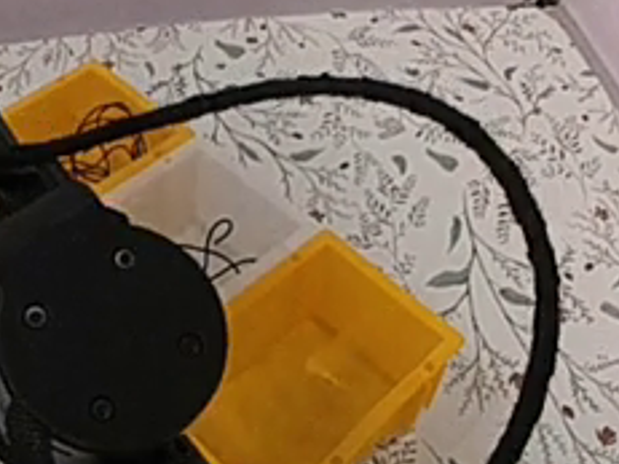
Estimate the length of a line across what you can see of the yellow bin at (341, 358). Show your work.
Physical size ~ 12.5 cm
Edges: (240, 296), (374, 447)
Size in the image = sqrt((374 - 240)**2 + (447 - 296)**2) = 202 px
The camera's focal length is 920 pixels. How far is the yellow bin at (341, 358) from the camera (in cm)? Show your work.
Depth = focal length * physical size / size in the image = 920 * 12.5 / 202 = 56.9 cm
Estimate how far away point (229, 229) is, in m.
0.661
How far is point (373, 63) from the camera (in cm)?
82.4
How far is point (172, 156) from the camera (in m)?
0.615
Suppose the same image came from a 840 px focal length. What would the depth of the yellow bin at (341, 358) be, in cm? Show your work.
Depth = focal length * physical size / size in the image = 840 * 12.5 / 202 = 52.0 cm
